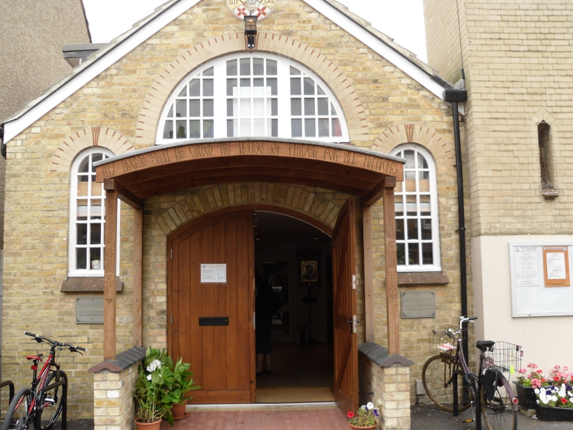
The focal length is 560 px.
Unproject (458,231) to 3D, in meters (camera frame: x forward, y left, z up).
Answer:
(8.09, -2.48, -0.25)

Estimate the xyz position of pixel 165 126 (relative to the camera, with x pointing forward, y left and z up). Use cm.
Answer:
(824, 179, 131)

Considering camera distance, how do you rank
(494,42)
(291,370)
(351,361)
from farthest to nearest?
1. (291,370)
2. (494,42)
3. (351,361)

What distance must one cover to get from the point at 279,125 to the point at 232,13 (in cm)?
182

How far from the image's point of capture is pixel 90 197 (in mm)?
8061

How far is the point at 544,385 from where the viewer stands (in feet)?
24.4

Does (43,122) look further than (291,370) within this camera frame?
No

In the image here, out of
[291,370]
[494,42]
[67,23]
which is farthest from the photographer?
[67,23]

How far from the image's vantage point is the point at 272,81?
8357 millimetres

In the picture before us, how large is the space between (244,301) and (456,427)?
10.7 feet

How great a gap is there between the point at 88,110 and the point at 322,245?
8.30m

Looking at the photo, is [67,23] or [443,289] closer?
[443,289]

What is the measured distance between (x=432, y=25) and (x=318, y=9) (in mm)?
2663

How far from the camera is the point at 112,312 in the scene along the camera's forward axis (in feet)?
20.9

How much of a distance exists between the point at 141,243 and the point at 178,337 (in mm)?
1459

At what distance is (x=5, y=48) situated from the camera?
1110 centimetres

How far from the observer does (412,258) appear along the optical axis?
26.9 feet

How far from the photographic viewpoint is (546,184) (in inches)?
323

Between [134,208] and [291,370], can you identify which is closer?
[134,208]

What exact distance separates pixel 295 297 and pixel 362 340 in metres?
7.28

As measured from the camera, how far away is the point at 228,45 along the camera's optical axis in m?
8.24

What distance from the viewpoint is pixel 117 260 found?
26.1 ft

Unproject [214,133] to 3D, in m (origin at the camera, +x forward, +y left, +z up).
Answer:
(8.22, 1.05, 1.21)
